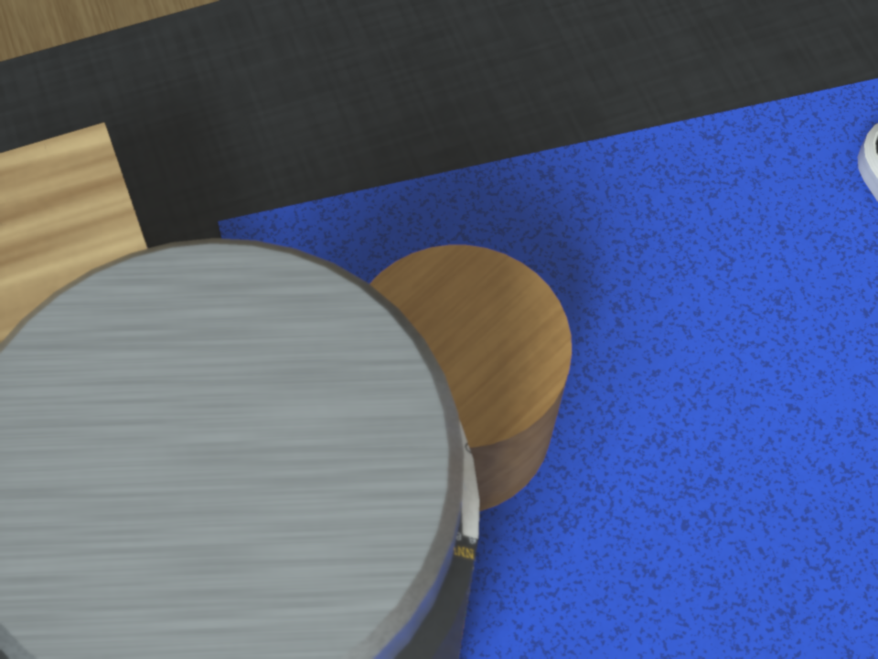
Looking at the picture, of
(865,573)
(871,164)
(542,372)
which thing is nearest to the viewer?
(542,372)

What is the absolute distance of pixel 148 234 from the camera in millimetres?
296

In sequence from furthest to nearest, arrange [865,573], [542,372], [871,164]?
1. [871,164]
2. [865,573]
3. [542,372]

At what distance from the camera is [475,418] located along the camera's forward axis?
0.780ft

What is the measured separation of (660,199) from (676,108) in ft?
0.085

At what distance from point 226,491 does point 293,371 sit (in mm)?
18

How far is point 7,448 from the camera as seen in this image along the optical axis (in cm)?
16.7

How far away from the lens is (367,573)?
0.527 ft

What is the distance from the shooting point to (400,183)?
0.302 m

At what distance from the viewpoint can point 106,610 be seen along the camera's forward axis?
158 millimetres

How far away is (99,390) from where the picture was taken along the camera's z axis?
0.559 ft

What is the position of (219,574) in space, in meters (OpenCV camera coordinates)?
(-0.026, 0.029, 0.160)

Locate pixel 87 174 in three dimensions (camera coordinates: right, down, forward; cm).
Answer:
(-6.7, -3.0, 25.6)

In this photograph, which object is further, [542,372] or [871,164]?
[871,164]

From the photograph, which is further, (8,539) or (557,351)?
(557,351)

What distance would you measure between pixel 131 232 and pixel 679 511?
0.396 feet

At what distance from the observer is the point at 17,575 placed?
160 mm

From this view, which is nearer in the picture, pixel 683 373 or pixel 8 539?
pixel 8 539

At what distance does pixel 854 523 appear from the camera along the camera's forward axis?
0.883 ft

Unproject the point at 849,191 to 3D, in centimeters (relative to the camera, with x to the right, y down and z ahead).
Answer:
(9.3, -3.1, 30.4)

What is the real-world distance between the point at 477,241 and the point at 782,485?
3.27 inches

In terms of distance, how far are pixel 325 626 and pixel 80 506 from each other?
3.4cm

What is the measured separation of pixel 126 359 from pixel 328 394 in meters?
0.026
